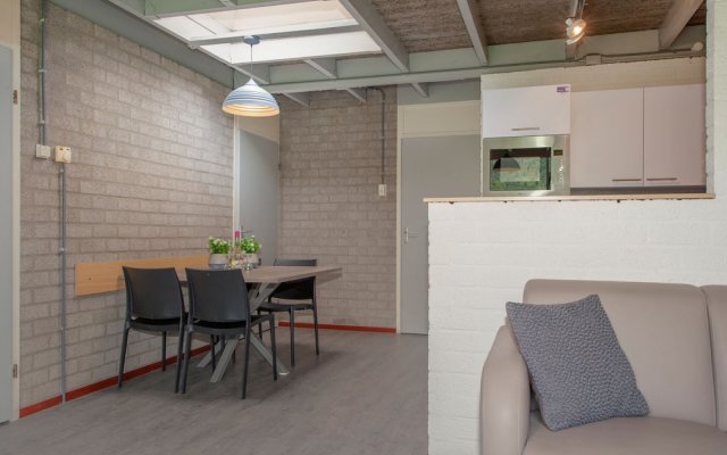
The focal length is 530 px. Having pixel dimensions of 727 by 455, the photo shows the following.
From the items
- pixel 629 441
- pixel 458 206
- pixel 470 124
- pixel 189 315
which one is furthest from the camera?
pixel 470 124

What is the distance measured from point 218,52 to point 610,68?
3.25 metres

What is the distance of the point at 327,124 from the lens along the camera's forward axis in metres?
6.43

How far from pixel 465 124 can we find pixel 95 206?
3.77 meters

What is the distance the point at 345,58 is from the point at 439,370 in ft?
11.7

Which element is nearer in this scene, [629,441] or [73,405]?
[629,441]

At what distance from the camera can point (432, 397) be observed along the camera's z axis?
8.40 feet

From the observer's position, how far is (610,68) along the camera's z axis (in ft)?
13.8

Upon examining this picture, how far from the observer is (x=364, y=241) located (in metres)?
6.25

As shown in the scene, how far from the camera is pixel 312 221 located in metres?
6.48

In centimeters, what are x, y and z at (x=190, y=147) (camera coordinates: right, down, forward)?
(-157, -73, 479)

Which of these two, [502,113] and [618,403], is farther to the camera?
[502,113]

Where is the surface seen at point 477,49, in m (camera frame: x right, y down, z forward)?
(0.94, -1.47, 4.38)

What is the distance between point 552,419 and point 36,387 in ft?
10.3

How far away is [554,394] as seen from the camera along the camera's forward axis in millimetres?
1732

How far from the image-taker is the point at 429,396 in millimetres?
2576

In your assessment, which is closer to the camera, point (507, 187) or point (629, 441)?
point (629, 441)

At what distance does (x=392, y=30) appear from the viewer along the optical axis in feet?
14.0

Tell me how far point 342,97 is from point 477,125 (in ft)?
5.49

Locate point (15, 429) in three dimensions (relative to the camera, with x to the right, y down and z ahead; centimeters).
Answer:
(-199, 115, 302)

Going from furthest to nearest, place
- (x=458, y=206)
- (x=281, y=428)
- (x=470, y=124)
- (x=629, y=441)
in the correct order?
(x=470, y=124) → (x=281, y=428) → (x=458, y=206) → (x=629, y=441)

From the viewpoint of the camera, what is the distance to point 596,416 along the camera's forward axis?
175cm

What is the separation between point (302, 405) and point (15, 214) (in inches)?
83.1
